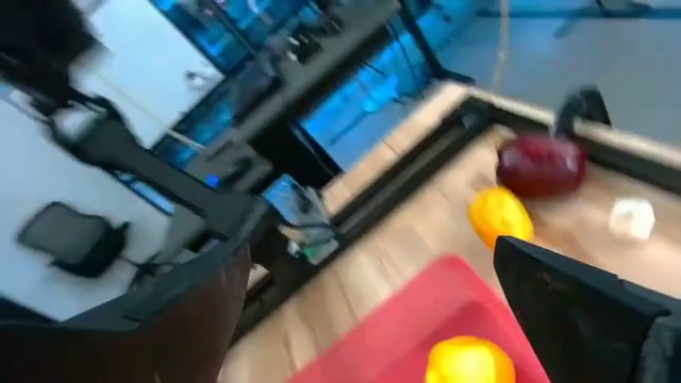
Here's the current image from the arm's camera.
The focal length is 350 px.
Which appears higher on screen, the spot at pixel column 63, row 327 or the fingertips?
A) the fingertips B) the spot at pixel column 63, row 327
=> A) the fingertips
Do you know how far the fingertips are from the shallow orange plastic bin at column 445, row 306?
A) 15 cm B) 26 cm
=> B) 26 cm
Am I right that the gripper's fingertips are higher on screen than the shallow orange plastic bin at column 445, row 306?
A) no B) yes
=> B) yes
